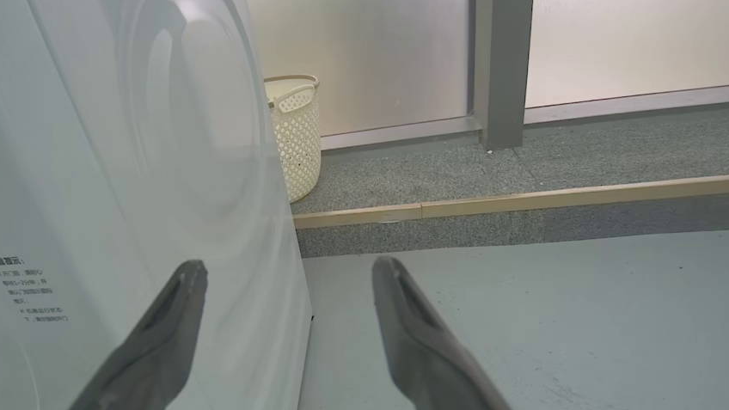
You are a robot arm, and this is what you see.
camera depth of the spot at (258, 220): 52.3 cm
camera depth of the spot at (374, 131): 117.5 cm
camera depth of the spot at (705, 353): 71.2 cm
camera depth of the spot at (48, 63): 19.0 cm
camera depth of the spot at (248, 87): 51.8 cm
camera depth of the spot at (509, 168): 103.9 cm
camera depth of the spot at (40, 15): 18.6 cm
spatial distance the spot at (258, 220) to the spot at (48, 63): 34.6 cm
